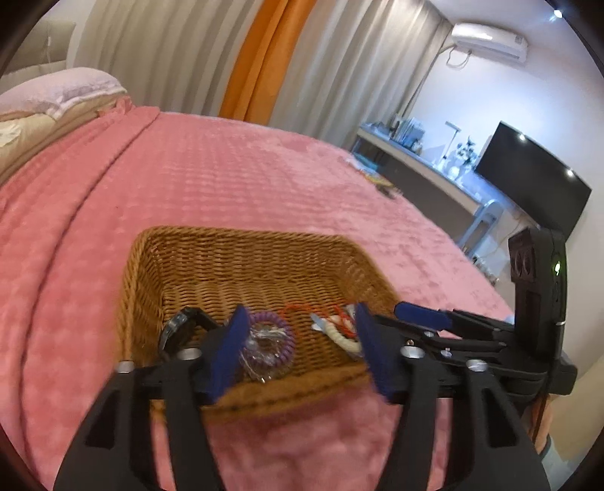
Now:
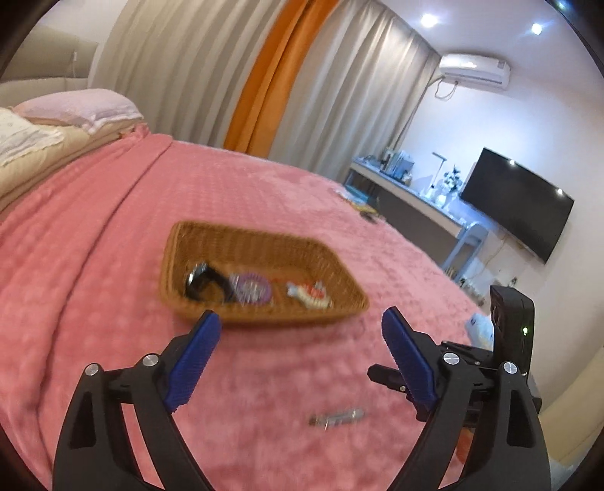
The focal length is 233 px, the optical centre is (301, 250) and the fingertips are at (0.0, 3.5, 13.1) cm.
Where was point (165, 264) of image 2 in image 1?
[123, 311]
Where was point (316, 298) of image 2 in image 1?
[354, 336]
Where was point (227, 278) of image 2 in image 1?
[223, 319]
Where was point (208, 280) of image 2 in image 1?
[195, 326]
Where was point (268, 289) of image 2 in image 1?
[286, 336]
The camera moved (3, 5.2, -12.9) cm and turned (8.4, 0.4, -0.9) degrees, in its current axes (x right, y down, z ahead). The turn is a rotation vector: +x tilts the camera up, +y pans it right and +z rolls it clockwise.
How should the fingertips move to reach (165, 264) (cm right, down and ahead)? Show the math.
Match in image 1: (123, 311)
Lens distortion: too large to triangulate
Estimated depth ≈ 24.3 cm
Right of the camera ≈ -16.2 cm
Down from the camera ≈ 1.7 cm
Offset = (right, down, depth) - fingertips = (-16.2, 1.7, 24.3) - (0.0, 3.5, 13.1) = (-16.2, -1.8, 11.2) cm
If I closed now, would that point be between the fingertips? no
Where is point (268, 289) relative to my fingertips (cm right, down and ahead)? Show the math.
Match in image 1: (286, 336)
Lens distortion: small
With the camera's turn undone = (286, 336) rotated by (-8.4, -0.4, 0.9) degrees = (282, 377)
Parallax in y = 377 - 289 = 88 px
Pixels from centre = 377 - 250 = 127 px
Depth = (focal length * move down - pixels from centre * move ahead) / parallax = (233 * 5.2 - 127 * (-12.9)) / 88 = (1211.6 - (-1638.3)) / 88 = 2849.9 / 88 = 32.4 cm
Right of the camera = (x - centre x) * depth / focal length = (268 - 301) * 32.4 / 233 = -4.6 cm
Down from the camera = (y - centre y) * depth / focal length = (289 - 250) * 32.4 / 233 = 5.4 cm
Offset = (right, down, depth) - fingertips = (-4.6, 5.4, 32.4) - (0.0, 3.5, 13.1) = (-4.6, 1.9, 19.3) cm
If I closed now, would that point be between the fingertips? no
